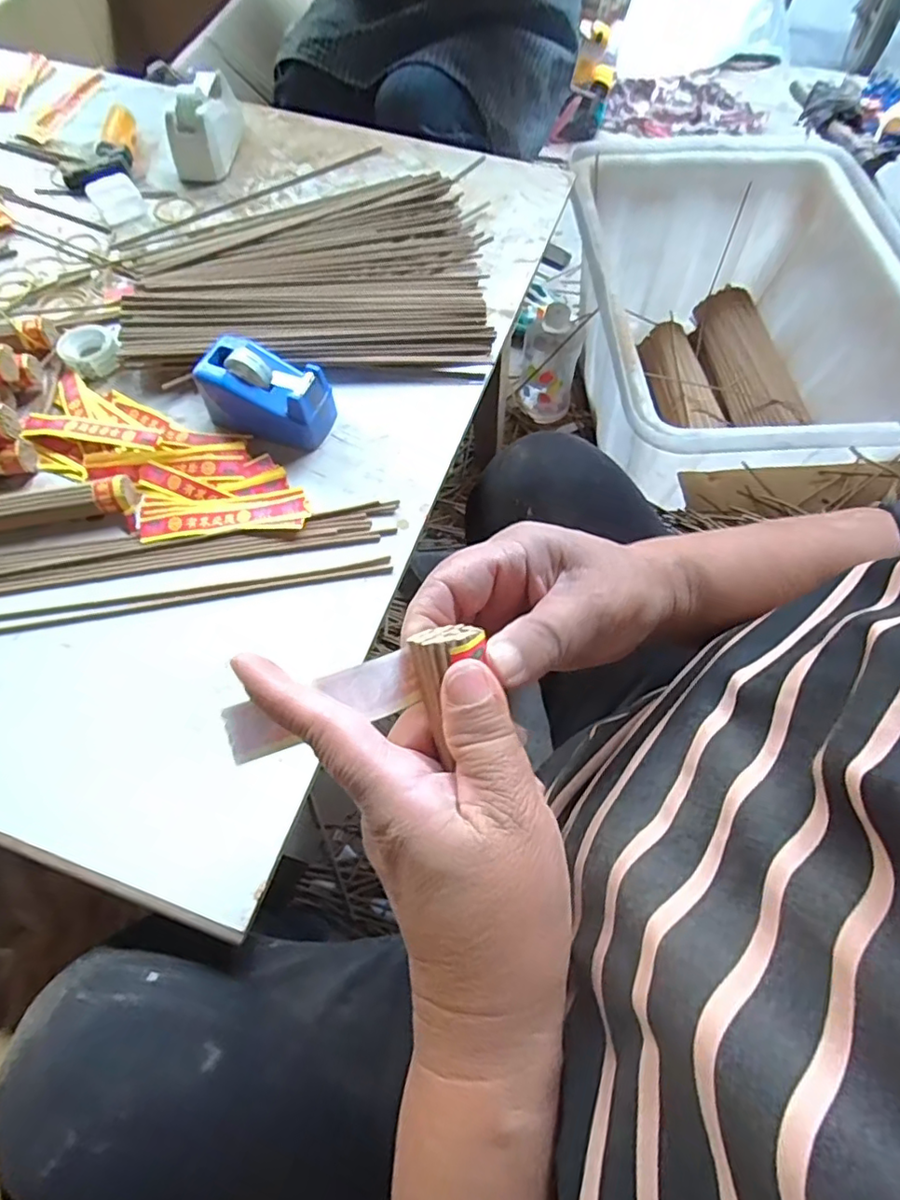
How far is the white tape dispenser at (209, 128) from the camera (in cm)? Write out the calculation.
Edge pixels: (205, 71), (205, 185)
True span ~ 12.7 cm
Span in the image = 185 - 71 = 114 px
Focal length ~ 580 px
Depth = focal length * true span / span in the image = 580 * 12.7 / 114 = 64.6 cm
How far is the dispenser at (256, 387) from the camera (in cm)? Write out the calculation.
Edge pixels: (193, 368), (334, 422)
True span ~ 12.2 cm
Span in the image = sqrt((334 - 193)**2 + (422 - 368)**2) = 151 px
Depth = focal length * true span / span in the image = 580 * 12.2 / 151 = 46.9 cm
